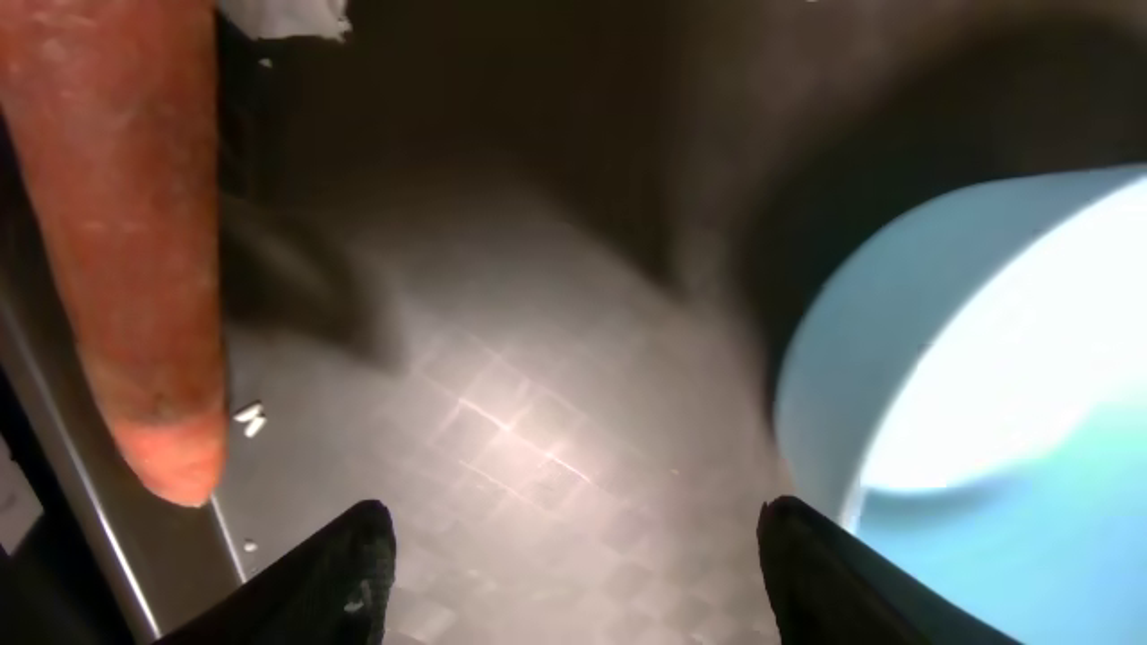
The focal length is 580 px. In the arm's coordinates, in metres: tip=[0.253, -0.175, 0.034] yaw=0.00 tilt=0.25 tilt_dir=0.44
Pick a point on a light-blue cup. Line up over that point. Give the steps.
Light-blue cup: pixel (961, 412)
Where the gripper would land: (534, 410)
Gap right in the image ≈ 0.116 m
Gap up in the image ≈ -0.011 m
Image right, in the arm's axes = (cos(yaw), sin(yaw)) = (cos(0.00), sin(0.00)) = (1.000, 0.000)
Image up, in the arm's axes = (-sin(yaw), cos(yaw)) = (0.000, 1.000)
Move = gap right × image right + gap up × image up = 0.116 × (1.000, 0.000) + (-0.011) × (0.000, 1.000) = (0.116, -0.011) m
New position = tip + move = (0.253, -0.175) + (0.116, -0.011) = (0.369, -0.186) m
Length of the move = √(0.116² + (-0.011)²) = 0.117 m
Lined up before moving (within 0.02 m)? 0.117 ≥ 0.02, so no
